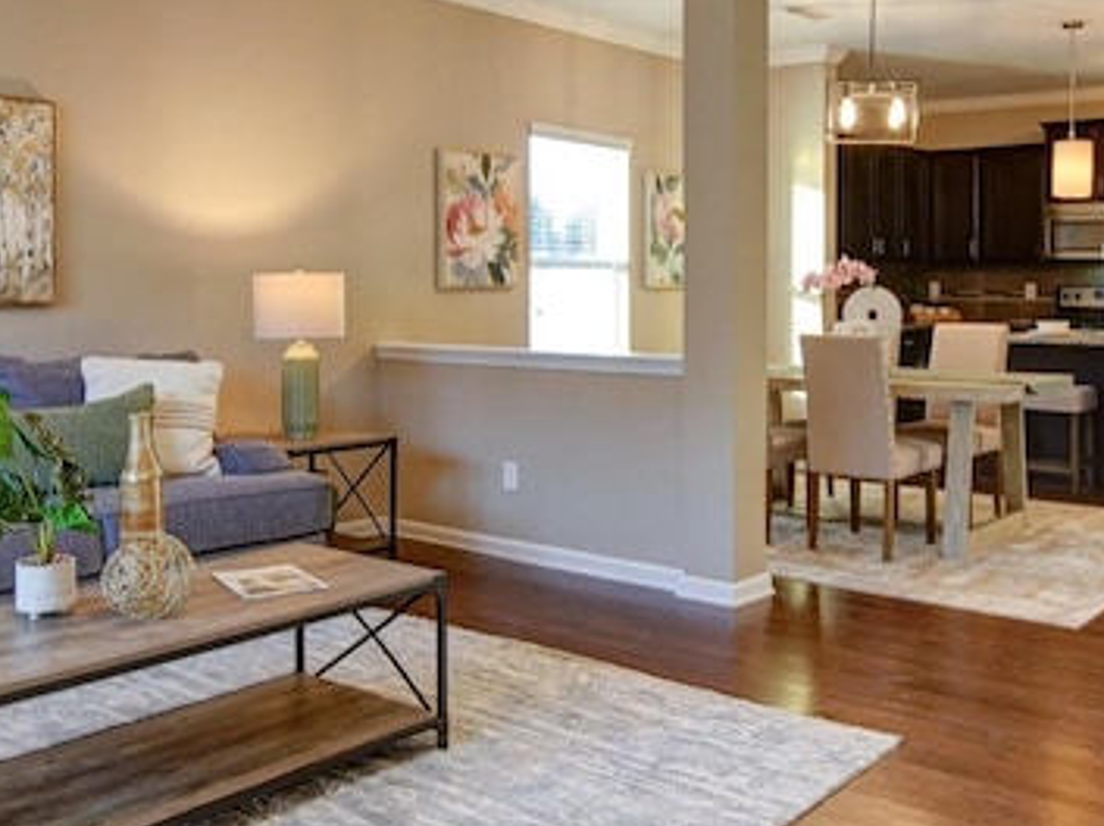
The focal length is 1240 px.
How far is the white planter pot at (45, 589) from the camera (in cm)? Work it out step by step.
Edge pixels: (36, 555), (36, 619)
Real span ≈ 13.9 cm
Span in pixels = 619 - 555 = 64 px
Depth = focal length · real span / span in pixels = 1240 · 13.9 / 64 = 269.3 cm
